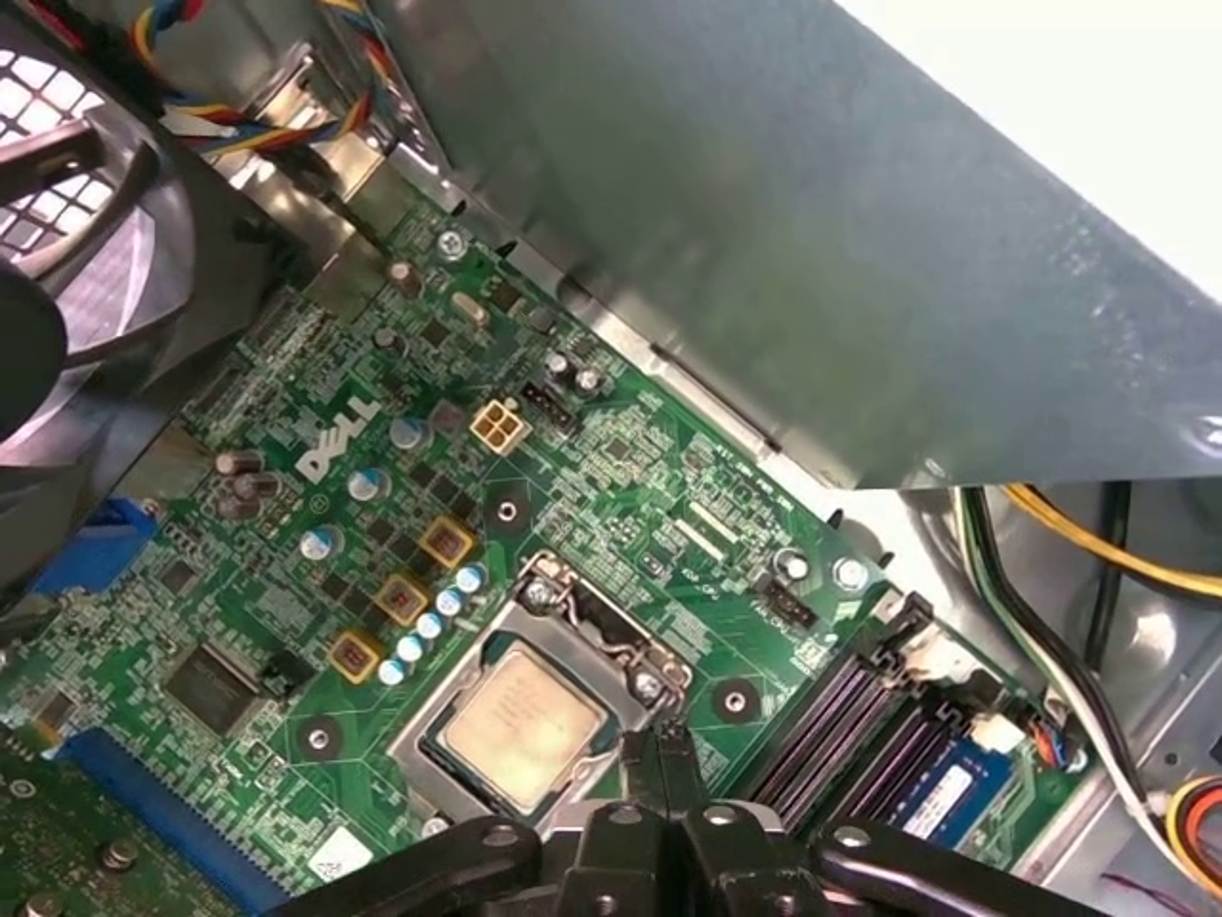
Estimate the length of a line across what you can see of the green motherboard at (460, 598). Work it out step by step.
Real span ≈ 16.0 cm
Edge pixels: (247, 856), (646, 376)
Span in pixels = √((646 - 247)² + (856 - 376)²) = 624 px
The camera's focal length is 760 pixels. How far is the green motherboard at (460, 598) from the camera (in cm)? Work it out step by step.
Distance = focal length × real span / span in pixels = 760 × 16.0 / 624 = 19.5 cm
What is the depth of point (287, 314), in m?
0.20
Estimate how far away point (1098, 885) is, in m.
0.20
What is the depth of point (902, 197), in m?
0.07
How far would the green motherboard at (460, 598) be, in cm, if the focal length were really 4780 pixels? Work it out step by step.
Distance = focal length × real span / span in pixels = 4780 × 16.0 / 624 = 122.6 cm
